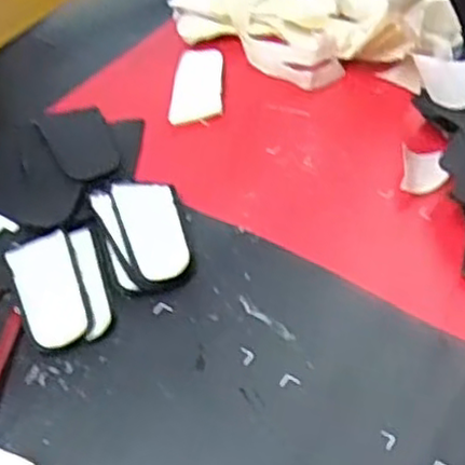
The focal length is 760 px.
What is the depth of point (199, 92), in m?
0.462
